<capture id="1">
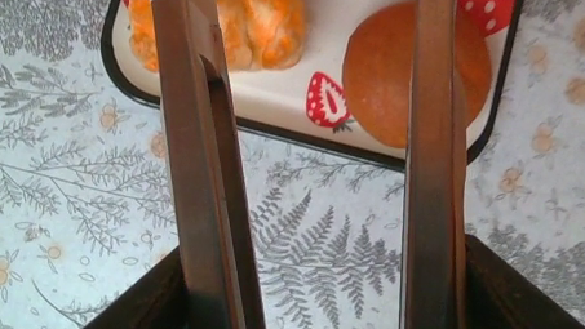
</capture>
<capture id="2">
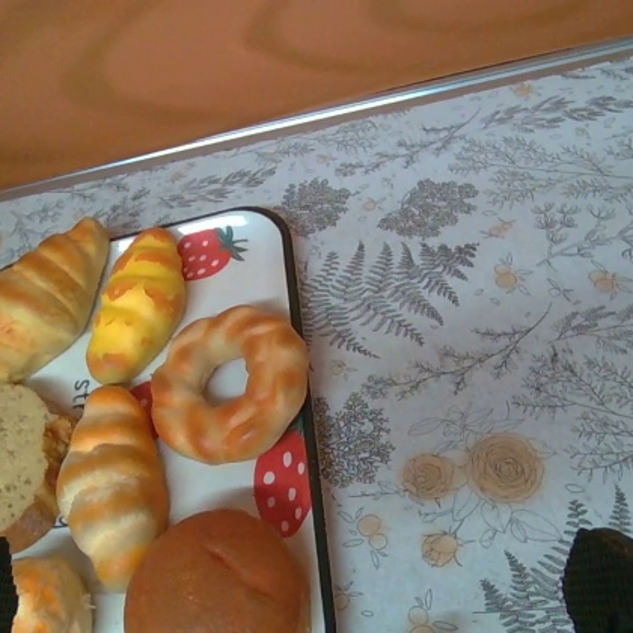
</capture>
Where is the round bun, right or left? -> Left
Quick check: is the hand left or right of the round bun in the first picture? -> Left
